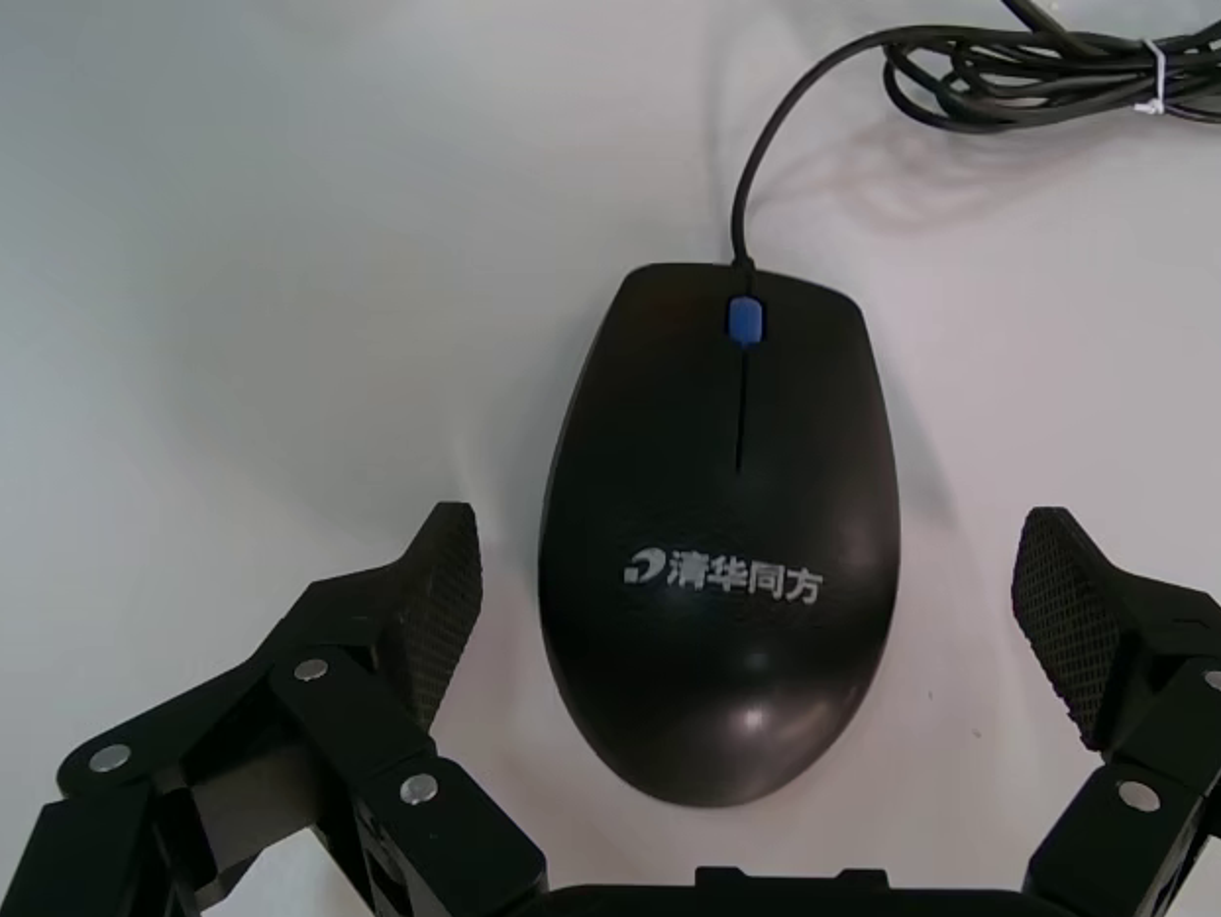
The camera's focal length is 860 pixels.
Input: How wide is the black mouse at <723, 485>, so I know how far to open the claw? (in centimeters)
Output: 6.3
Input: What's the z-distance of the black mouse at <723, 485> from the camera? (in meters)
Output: 0.148
